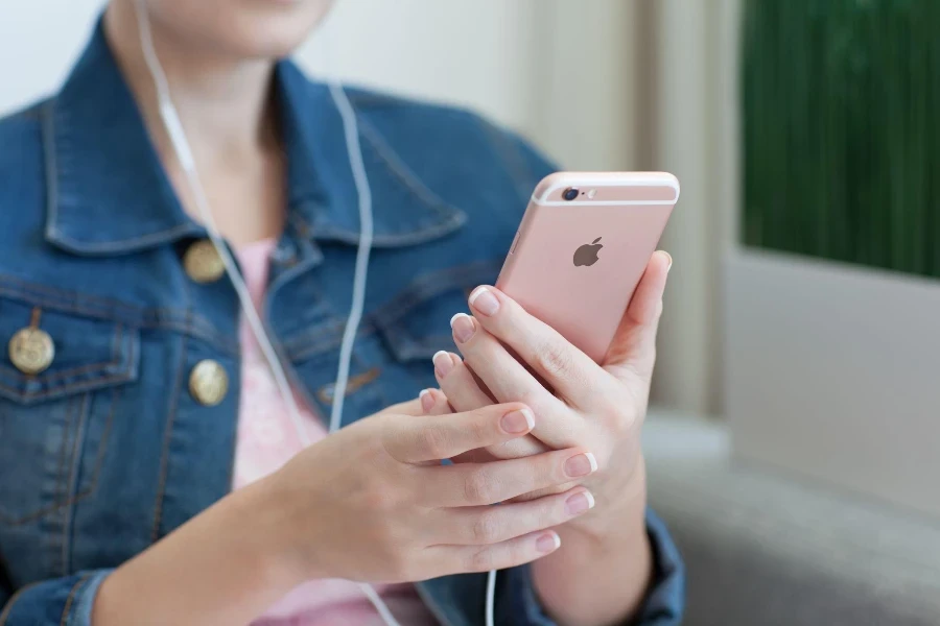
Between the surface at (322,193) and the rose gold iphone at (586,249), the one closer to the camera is the rose gold iphone at (586,249).
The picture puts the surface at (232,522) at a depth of 81.2 cm.
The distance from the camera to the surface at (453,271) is 100.4 cm.
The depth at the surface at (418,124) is 107.9 cm.
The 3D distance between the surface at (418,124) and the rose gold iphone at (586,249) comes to 38.1 cm.
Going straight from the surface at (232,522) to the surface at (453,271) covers 25.8 cm.
